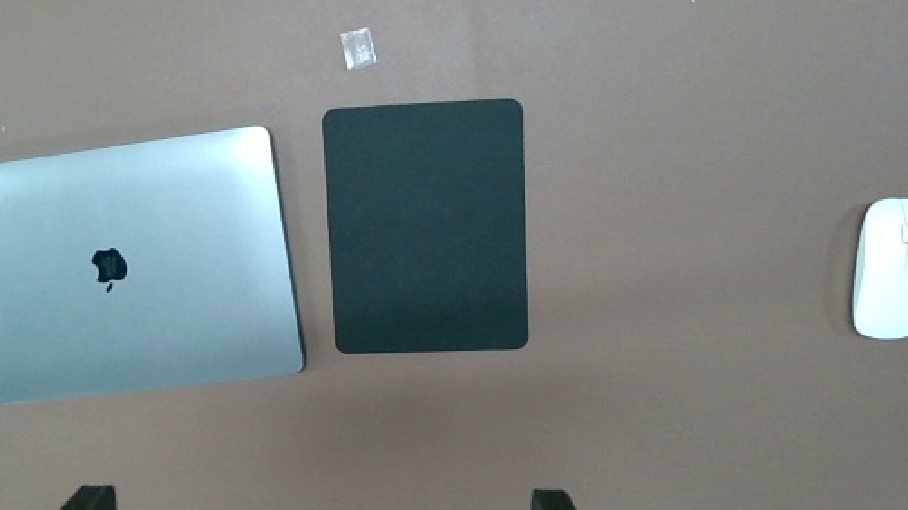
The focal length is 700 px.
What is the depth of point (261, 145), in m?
0.58
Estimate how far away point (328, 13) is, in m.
0.57
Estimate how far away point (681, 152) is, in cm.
56.3
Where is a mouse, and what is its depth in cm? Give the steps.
Location: (896, 293)
Endpoints: (896, 198), (896, 339)
Span in pixels = 339 - 198 = 141 px
Real span ≈ 11.3 cm
Depth = focal length * real span / span in pixels = 700 * 11.3 / 141 = 56.1 cm
